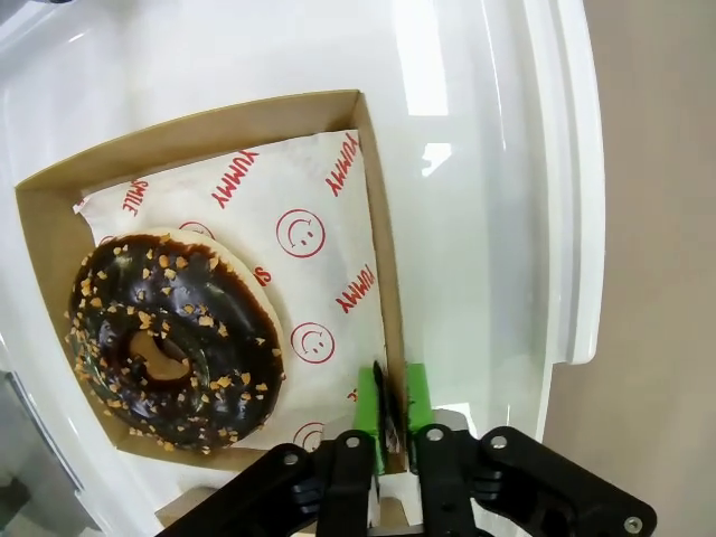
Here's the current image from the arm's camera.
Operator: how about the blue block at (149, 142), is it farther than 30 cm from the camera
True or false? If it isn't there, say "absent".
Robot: absent
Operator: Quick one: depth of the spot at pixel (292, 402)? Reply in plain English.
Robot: Looks like 16.4 cm.
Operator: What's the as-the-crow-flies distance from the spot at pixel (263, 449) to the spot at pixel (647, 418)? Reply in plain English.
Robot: 19.2 cm or so.
